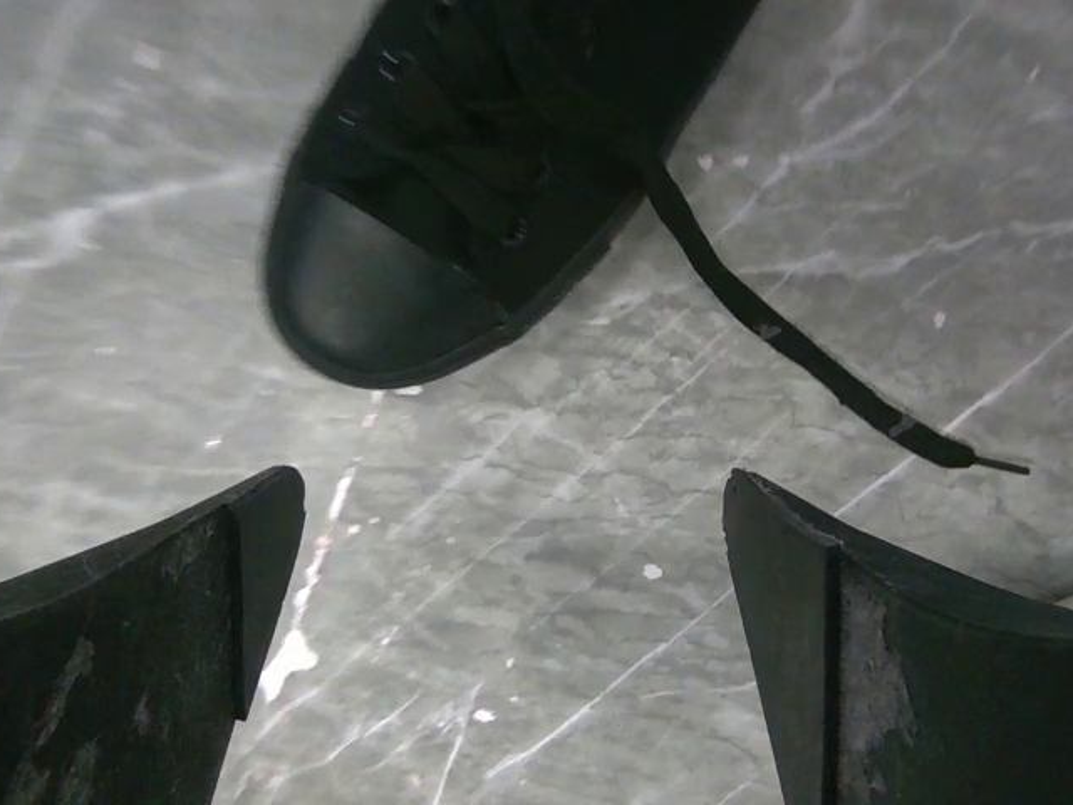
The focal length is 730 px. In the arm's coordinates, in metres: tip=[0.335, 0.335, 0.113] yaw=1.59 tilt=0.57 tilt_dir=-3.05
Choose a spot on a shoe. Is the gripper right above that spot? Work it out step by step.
Shoe: at (475, 168)
Where the gripper would land: (538, 365)
Gap right in the image: about -0.014 m
Gap up in the image: about 0.063 m
Image right, in the arm's axes = (cos(yaw), sin(yaw)) = (cos(1.59), sin(1.59)) = (-0.019, 1.000)
Image up, in the arm's axes = (-sin(yaw), cos(yaw)) = (-1.000, -0.019)
Move = gap right * image right + gap up * image up = -0.014 * (-0.019, 1.000) + 0.063 * (-1.000, -0.019) = (-0.063, -0.015) m
Target = tip + move = (0.335, 0.335) + (-0.063, -0.015) = (0.272, 0.320) m
Length of the move = sqrt((-0.063)^2 + (-0.015)^2) = 0.065 m
Lined up (within 0.02 m)? 0.065 >= 0.02, so no
